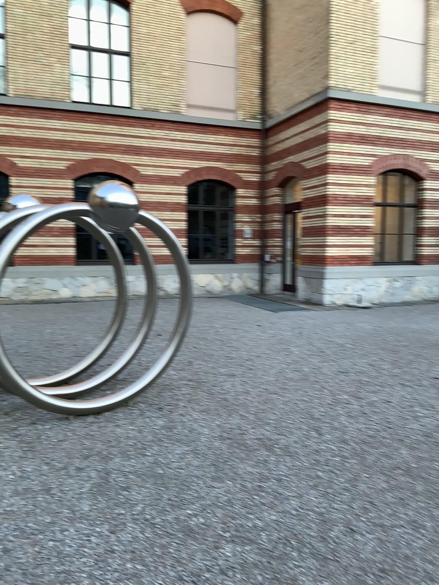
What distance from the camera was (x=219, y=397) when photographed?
493 cm

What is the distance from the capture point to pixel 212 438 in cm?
398

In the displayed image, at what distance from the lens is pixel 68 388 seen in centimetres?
483

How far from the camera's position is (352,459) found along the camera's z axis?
143 inches

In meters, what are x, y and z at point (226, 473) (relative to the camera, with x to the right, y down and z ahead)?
(0.05, 1.31, 3.41)

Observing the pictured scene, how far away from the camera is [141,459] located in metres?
3.60

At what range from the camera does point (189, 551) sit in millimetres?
2562

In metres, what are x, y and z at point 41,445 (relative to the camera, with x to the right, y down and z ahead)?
(-1.39, 1.25, 3.82)

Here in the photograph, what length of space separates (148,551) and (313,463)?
1462 mm

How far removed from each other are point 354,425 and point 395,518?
1.41 metres

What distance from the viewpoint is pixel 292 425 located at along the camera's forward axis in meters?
4.28

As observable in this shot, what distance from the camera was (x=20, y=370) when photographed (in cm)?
496

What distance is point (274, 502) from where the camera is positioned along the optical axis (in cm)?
303

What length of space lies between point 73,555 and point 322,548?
1310mm

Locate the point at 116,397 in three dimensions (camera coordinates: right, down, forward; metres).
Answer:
(-1.00, 1.10, 4.79)
